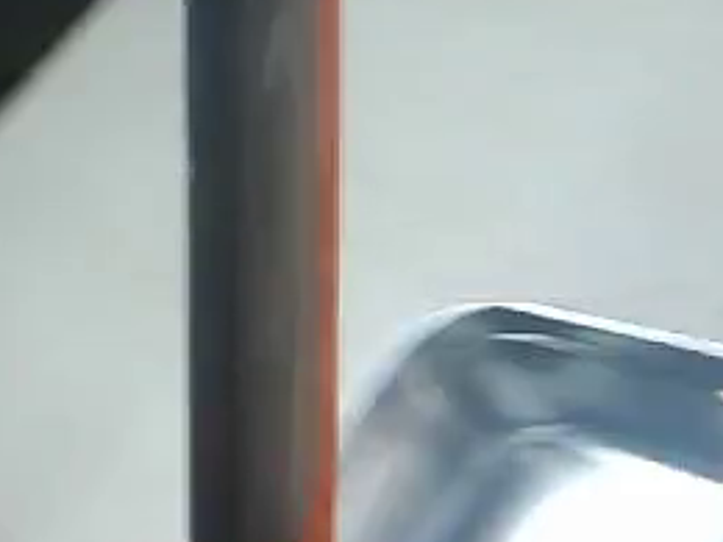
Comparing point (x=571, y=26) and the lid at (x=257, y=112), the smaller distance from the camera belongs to the lid at (x=257, y=112).
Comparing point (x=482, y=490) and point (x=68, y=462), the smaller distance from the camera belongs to point (x=482, y=490).
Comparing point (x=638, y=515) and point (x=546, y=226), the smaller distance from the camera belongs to point (x=638, y=515).
